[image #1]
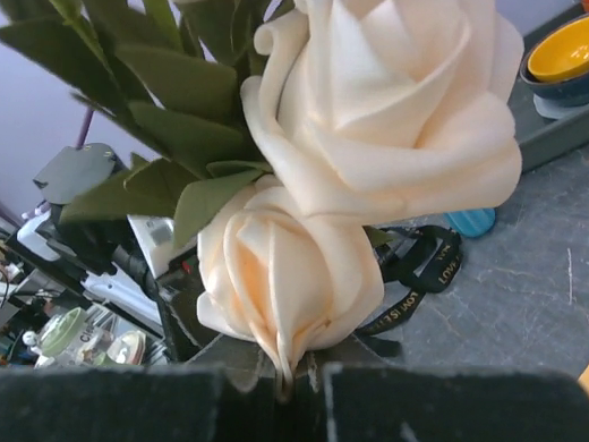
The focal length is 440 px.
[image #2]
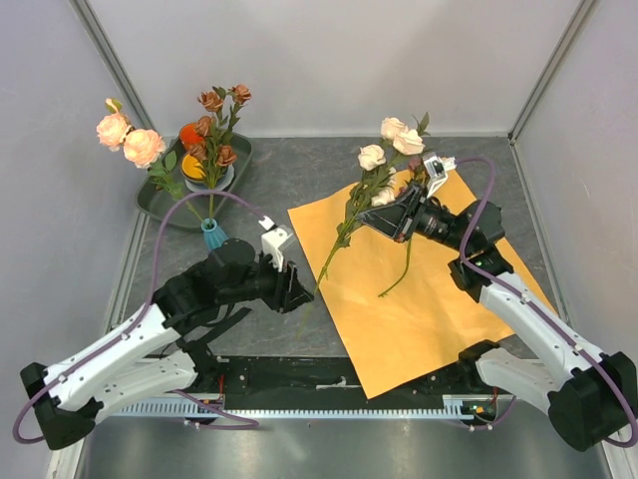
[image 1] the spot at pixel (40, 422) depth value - 3.2 cm
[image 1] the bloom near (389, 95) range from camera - 8.1 cm
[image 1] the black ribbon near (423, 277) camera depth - 59.2 cm
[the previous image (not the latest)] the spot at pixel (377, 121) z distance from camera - 8.3 cm
